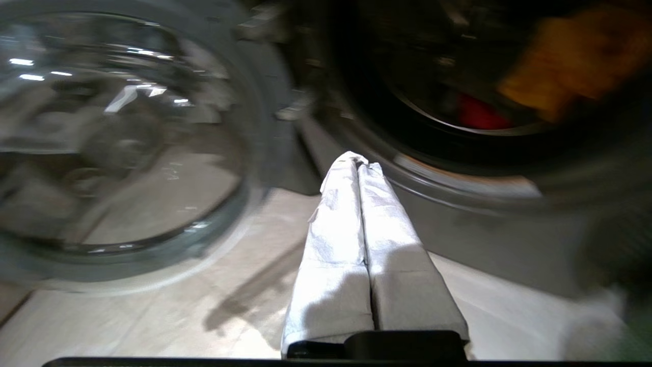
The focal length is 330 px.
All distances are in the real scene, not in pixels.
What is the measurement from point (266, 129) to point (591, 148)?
454 mm

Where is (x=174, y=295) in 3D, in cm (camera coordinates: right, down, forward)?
(-45.9, 32.4, 100.0)

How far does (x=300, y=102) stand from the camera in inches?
21.42

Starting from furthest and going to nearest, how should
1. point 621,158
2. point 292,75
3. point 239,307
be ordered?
1. point 239,307
2. point 292,75
3. point 621,158

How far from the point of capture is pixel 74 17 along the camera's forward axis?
404mm

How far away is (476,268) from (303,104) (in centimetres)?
54.4

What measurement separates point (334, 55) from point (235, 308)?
2.362 feet

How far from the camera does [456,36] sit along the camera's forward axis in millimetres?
810

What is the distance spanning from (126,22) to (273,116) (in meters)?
0.226

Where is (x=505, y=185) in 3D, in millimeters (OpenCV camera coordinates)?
(284, -4, 526)

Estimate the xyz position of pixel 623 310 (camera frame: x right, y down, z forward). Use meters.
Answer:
(0.585, 0.241, 0.649)

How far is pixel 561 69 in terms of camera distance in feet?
1.869

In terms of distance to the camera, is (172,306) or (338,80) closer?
(338,80)

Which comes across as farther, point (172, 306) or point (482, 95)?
point (172, 306)

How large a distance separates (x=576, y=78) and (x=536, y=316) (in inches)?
19.11

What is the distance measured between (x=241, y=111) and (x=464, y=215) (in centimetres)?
42.6

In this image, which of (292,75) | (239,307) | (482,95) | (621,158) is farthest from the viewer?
(239,307)

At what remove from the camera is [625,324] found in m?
0.647

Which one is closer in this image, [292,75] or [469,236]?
[292,75]

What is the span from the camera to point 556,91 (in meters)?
0.586

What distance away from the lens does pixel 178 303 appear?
98.1 centimetres

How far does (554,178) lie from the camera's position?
1.522ft

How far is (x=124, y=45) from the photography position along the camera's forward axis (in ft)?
1.428
